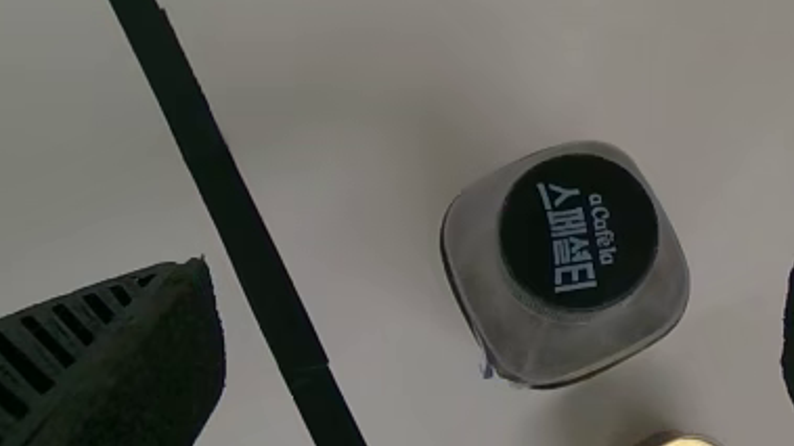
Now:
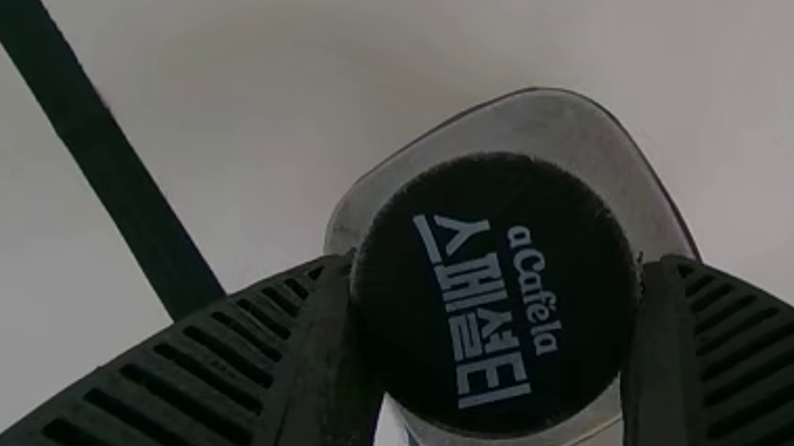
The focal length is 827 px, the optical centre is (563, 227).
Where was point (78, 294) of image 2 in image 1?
hidden
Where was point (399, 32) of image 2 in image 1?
[459, 119]
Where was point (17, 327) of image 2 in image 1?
hidden
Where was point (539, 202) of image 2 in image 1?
[609, 180]
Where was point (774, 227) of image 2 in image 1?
[726, 289]
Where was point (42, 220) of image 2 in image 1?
[163, 230]
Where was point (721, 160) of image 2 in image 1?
[690, 236]
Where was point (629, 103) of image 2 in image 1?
hidden
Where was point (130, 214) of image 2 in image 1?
[234, 232]
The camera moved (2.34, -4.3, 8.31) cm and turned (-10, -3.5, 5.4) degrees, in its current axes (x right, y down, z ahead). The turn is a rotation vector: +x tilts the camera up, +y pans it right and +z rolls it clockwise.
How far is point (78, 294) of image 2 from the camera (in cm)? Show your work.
Same point in image 1: hidden, so can't triangulate
Depth: about 27.5 cm
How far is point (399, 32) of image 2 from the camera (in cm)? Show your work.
Same point in image 1: (459, 119)
Lens distortion: small
With the camera's turn undone = (459, 119) rotated by (10, 3.5, -5.4) degrees = (490, -23)
Shift in x = 490 - 399 = 91 px
Pixels from centre = 490 - 563 = -73 px
Depth = (focal length * move right - pixels from centre * move ahead) / shift = (827 * 2.34 - (-73) * 8.31) / 91 = (1935.18 - (-606.63)) / 91 = 2541.81 / 91 = 27.9 cm
